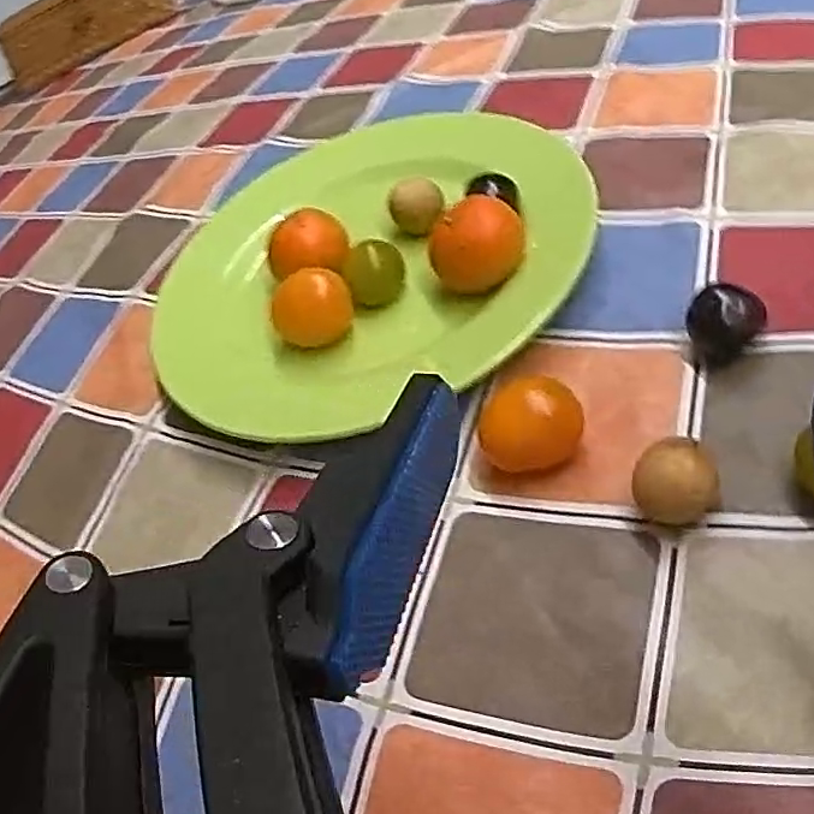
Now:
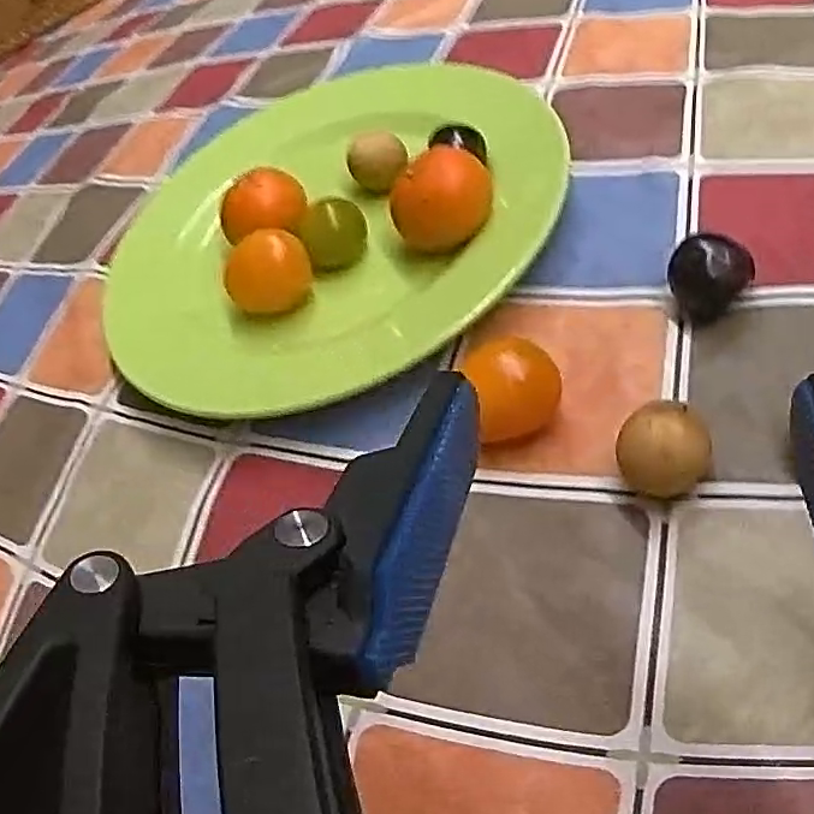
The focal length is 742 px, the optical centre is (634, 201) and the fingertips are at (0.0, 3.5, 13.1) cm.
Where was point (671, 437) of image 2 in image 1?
[683, 470]
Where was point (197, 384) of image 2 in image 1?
[242, 409]
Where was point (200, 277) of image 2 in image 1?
[245, 309]
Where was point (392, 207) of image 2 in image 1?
[430, 250]
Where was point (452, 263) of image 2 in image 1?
[486, 305]
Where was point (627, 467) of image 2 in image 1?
[641, 497]
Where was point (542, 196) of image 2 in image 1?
[572, 244]
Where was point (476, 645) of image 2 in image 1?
[494, 654]
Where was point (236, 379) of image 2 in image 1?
[279, 406]
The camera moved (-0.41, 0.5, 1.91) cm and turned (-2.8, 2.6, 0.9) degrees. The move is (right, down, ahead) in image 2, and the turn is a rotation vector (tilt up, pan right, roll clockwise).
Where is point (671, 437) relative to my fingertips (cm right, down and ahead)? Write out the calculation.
Match in image 1: (683, 470)
Lens distortion: small
Corrected for the turn = (683, 470) rotated by (2.8, -2.6, -0.9) degrees = (653, 429)
Shift in x = 653 - 671 = -18 px
Pixels from centre = 653 - 634 = 19 px
Depth = (focal length * move right - pixels from centre * move ahead) / shift = (742 * (-0.41) - 19 * 1.91) / (-18) = (-304.22 - 36.29) / (-18) = -340.51 / (-18) = 18.9 cm
Right of the camera: about 1.0 cm
Down from the camera: about 6.2 cm
From the fingertips = (right, down, depth) - fingertips = (1.0, 6.2, 18.9) - (0.0, 3.5, 13.1) = (1.0, 2.7, 5.8) cm
Between the fingers? no
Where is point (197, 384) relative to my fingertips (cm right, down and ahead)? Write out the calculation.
Match in image 1: (242, 409)
Lens distortion: too large to triangulate
Estimated depth: about 22.6 cm
Right of the camera: about -15.6 cm
Down from the camera: about 6.5 cm
From the fingertips = (right, down, depth) - fingertips = (-15.6, 6.5, 22.6) - (0.0, 3.5, 13.1) = (-15.6, 3.0, 9.5) cm
Between the fingers? no
